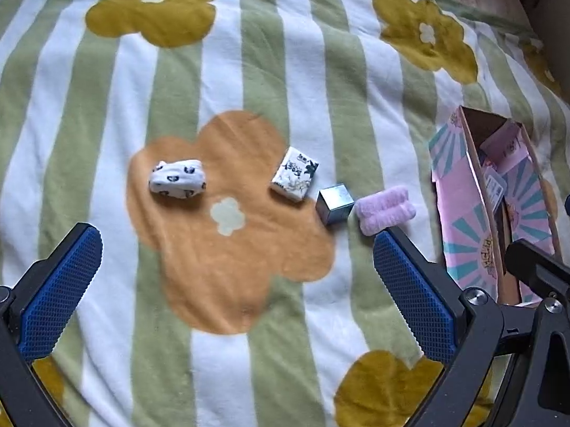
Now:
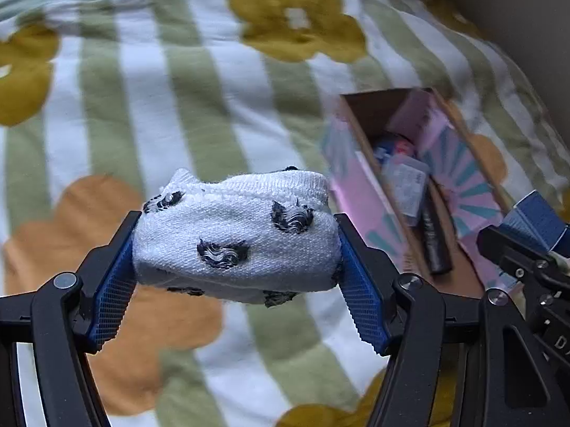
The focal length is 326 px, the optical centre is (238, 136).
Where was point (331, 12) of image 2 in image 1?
[454, 37]
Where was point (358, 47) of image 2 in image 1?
[470, 73]
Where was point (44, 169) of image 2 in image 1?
[197, 93]
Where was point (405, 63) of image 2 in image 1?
[503, 98]
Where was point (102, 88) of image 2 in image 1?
[262, 40]
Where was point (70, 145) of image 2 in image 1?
[224, 80]
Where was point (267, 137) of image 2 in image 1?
[392, 124]
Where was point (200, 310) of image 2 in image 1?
[316, 248]
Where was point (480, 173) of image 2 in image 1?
[543, 201]
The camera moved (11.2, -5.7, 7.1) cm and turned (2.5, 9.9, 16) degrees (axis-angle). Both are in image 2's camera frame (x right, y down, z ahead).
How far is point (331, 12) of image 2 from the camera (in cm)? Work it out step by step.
Same point in image 1: (454, 37)
Lens distortion: too large to triangulate
Estimated depth ≈ 58.4 cm
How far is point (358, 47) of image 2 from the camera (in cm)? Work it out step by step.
Same point in image 1: (470, 73)
Lens distortion: too large to triangulate
Estimated depth ≈ 55.0 cm
